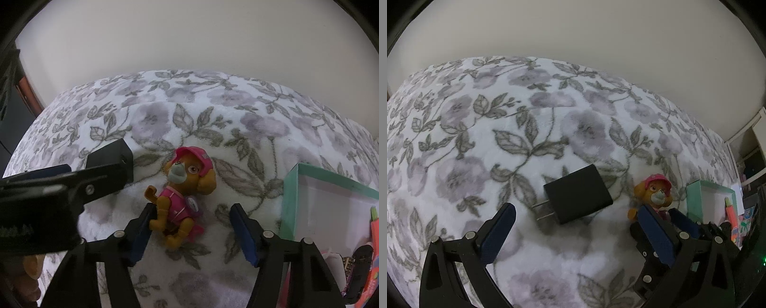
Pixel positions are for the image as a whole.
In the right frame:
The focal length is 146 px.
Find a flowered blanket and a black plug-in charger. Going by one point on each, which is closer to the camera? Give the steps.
Flowered blanket: pixel (529, 123), depth: about 17.1 cm
Black plug-in charger: pixel (577, 194), depth: about 12.1 cm
Depths: 12.1 < 17.1
Closer: black plug-in charger
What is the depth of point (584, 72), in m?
0.255
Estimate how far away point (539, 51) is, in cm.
25.6
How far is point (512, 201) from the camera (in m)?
0.130
